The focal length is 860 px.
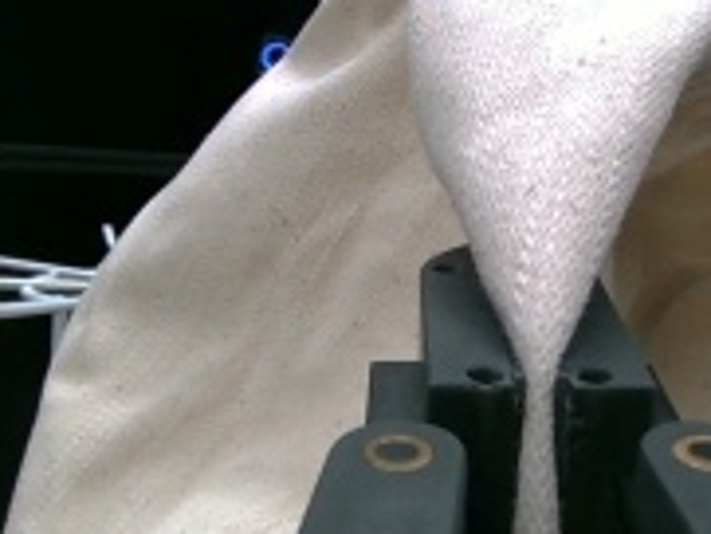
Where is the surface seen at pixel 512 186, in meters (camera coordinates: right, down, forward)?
(0.017, -0.009, 0.093)

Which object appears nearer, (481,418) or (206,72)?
(481,418)

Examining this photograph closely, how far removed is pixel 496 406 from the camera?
80mm

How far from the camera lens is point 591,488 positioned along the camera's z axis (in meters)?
0.080

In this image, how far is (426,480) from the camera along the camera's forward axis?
0.223 ft

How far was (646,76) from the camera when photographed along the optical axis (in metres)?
0.093

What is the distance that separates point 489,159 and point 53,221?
51.77 inches

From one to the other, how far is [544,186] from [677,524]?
0.134 ft

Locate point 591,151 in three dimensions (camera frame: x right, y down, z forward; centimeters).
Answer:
(2.6, -1.3, 9.1)

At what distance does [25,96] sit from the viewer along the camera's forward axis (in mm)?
1256

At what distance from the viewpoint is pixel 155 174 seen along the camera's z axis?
139.8 centimetres

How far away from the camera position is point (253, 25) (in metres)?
1.458

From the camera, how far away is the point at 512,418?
0.266ft

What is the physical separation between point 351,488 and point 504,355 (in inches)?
1.00

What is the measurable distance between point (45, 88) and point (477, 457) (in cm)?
130.1

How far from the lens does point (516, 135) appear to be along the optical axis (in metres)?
0.095

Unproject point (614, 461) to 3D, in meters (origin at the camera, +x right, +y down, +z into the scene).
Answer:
(0.025, 0.018, 0.079)
